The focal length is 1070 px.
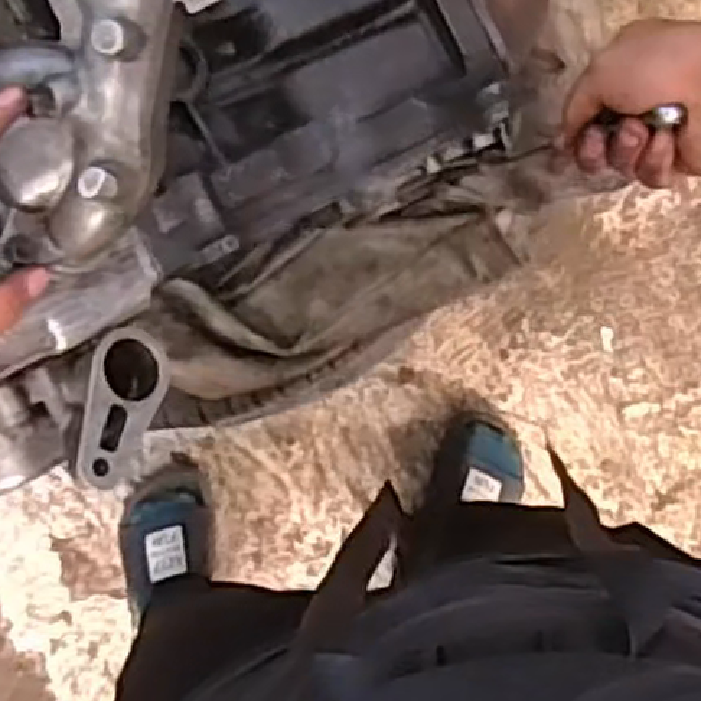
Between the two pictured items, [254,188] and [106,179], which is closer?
[106,179]

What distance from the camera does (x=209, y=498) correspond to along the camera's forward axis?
1297 millimetres

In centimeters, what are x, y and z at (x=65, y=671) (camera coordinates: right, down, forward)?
(-31.9, 35.5, 132.1)

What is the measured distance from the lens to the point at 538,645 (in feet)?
1.321

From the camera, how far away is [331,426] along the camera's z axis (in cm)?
132.9

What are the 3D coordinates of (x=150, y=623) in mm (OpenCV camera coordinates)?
(-192, 260, 1123)

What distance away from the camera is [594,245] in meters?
1.320

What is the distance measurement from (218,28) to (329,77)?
66 millimetres

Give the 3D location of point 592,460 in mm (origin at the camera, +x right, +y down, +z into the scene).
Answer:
(299, 133, 1332)

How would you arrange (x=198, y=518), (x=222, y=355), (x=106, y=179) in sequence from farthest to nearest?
1. (x=198, y=518)
2. (x=222, y=355)
3. (x=106, y=179)

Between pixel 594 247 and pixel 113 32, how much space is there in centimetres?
96.7

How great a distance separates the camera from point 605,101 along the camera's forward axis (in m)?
0.479

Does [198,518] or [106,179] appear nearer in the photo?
[106,179]

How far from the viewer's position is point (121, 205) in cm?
47.6

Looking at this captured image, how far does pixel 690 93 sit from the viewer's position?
44.7 cm

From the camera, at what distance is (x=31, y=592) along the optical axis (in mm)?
1325

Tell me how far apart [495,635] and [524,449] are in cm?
93.2

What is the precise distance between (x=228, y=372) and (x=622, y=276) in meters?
0.725

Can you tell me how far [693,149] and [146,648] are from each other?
806 mm

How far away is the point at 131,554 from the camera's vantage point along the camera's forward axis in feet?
4.232

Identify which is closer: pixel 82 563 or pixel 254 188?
pixel 254 188

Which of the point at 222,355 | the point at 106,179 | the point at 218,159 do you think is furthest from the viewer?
the point at 222,355

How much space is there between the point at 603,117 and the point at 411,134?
108 mm
